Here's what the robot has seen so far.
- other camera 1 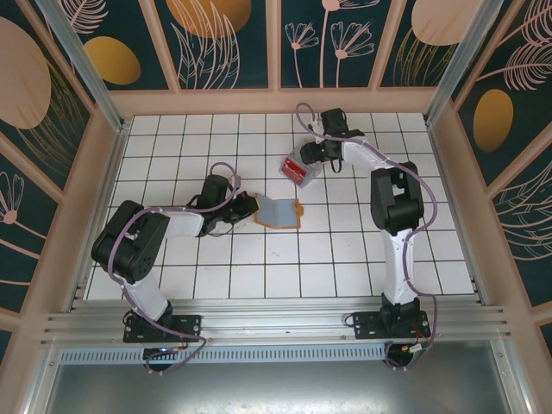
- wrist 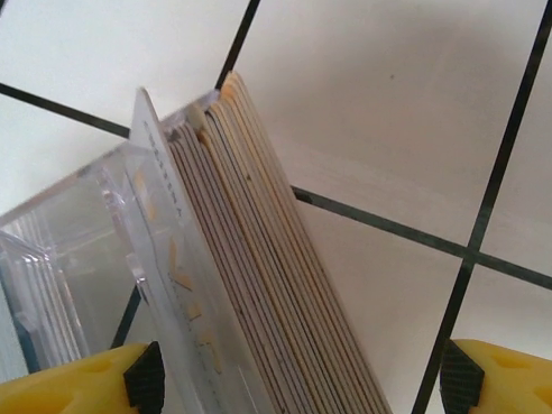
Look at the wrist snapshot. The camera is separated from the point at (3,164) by 17.0 cm.
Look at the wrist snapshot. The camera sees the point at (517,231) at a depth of 13.9 cm.
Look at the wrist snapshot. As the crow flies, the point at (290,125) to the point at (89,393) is 10.8 cm.
